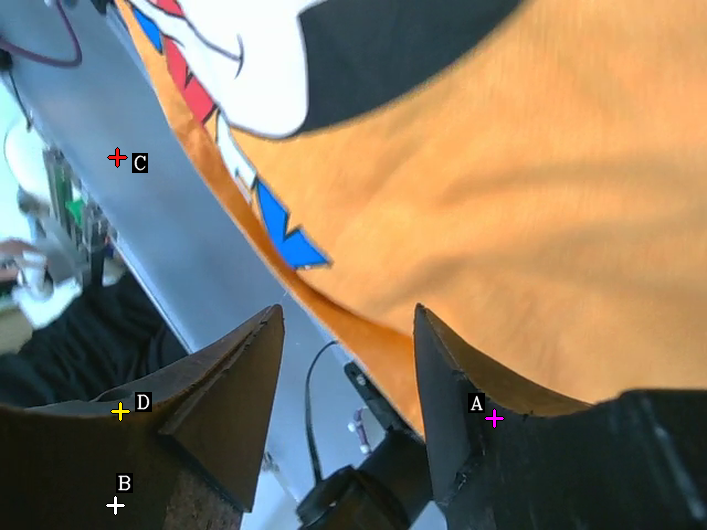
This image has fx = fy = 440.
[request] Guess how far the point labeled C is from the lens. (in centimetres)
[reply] 59.2
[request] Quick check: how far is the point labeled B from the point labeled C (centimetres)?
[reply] 64.1
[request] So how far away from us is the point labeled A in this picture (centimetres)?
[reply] 6.1
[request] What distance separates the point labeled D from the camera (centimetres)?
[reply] 6.1
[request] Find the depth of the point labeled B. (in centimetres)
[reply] 5.7
